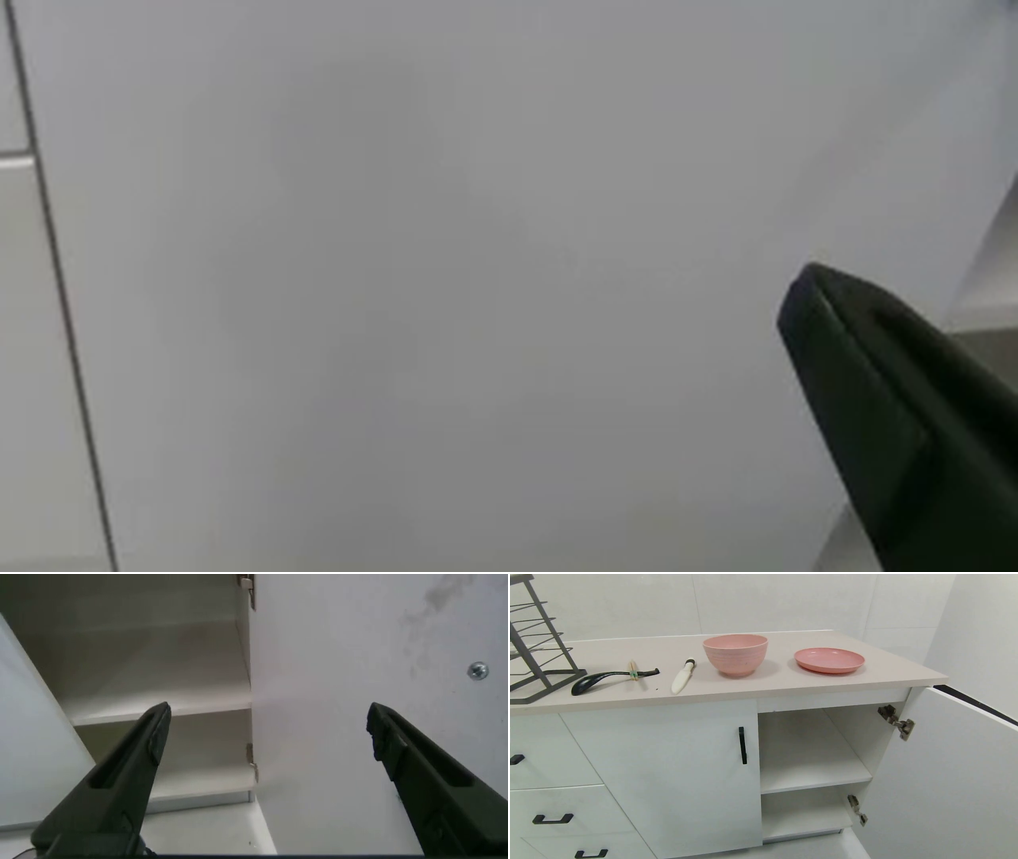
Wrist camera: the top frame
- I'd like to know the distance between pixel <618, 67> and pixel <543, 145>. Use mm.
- about 38 millimetres
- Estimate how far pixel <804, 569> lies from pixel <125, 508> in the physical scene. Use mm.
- about 392 millimetres
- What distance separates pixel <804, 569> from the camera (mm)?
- about 642 millimetres
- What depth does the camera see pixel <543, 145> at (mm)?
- about 413 millimetres
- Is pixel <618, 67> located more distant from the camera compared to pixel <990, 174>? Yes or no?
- no
